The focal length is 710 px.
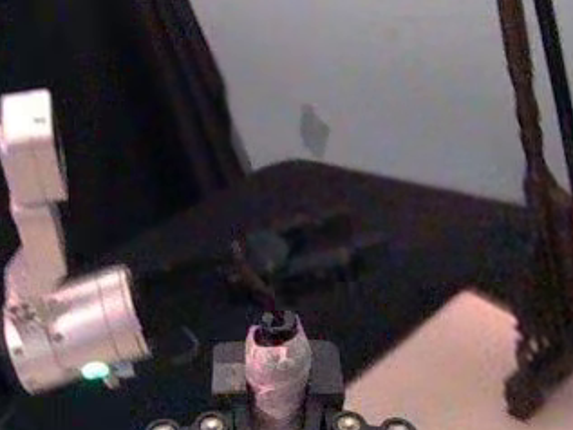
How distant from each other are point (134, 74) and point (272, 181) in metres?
0.264

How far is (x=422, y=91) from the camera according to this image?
71.0cm

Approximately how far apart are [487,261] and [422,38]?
21.8 cm

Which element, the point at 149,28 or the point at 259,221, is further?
the point at 149,28

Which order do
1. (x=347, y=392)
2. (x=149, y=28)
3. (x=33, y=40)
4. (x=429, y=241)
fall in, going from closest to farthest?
(x=347, y=392)
(x=429, y=241)
(x=33, y=40)
(x=149, y=28)

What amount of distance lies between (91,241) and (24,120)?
0.734 m

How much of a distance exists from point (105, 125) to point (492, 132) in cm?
55.7

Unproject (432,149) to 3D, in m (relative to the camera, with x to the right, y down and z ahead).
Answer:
(0.149, -0.069, 0.739)

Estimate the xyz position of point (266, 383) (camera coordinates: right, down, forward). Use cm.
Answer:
(-0.4, 3.3, 14.5)

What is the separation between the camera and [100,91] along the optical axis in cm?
97.7

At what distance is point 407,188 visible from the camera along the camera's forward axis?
773 millimetres

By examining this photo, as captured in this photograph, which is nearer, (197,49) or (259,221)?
(259,221)

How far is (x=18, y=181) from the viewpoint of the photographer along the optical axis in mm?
311

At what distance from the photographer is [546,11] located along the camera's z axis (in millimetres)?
341

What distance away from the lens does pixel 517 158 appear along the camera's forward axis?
65.1 cm

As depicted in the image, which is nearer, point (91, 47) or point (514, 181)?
point (514, 181)

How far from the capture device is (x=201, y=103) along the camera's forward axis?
3.388 feet

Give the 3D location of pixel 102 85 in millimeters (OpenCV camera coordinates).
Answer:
(-260, -182, 977)

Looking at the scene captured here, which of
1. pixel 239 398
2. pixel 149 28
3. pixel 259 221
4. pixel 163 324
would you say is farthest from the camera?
pixel 149 28

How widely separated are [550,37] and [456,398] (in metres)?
0.245

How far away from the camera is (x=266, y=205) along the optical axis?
34.30 inches

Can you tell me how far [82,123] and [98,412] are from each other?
0.484 meters

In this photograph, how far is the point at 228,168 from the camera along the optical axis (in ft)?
3.560
